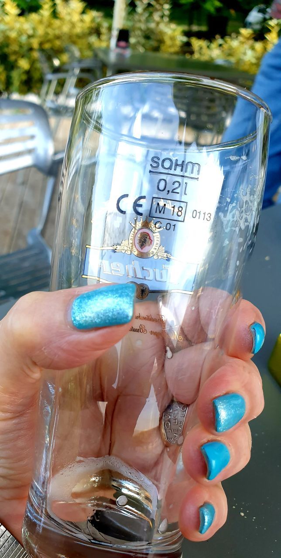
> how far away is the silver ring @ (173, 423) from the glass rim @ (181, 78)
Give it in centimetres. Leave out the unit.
11.7
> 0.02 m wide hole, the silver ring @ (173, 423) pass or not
yes
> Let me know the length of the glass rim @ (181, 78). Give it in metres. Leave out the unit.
0.060
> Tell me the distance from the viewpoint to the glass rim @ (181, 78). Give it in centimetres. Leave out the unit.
22.1
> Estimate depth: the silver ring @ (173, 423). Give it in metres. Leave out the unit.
0.232
